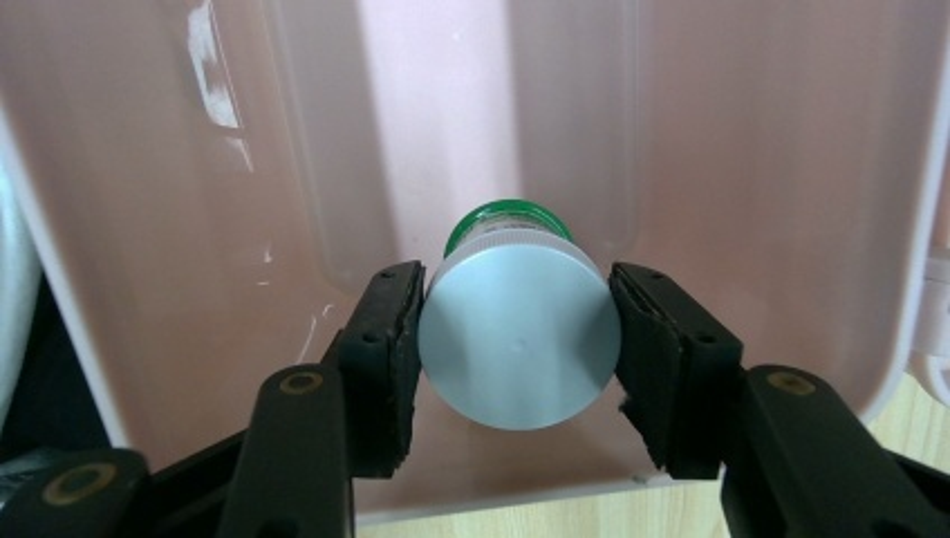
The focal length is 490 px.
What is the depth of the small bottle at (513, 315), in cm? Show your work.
Real size ~ 3.6 cm
Opposite edges: (433, 282), (617, 359)
Apparent size = sqrt((617 - 433)**2 + (359 - 282)**2) = 199 px
Distance = focal length * real size / apparent size = 490 * 3.6 / 199 = 8.9 cm
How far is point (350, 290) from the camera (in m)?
0.216
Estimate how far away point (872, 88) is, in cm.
9.3
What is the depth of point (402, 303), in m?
0.083
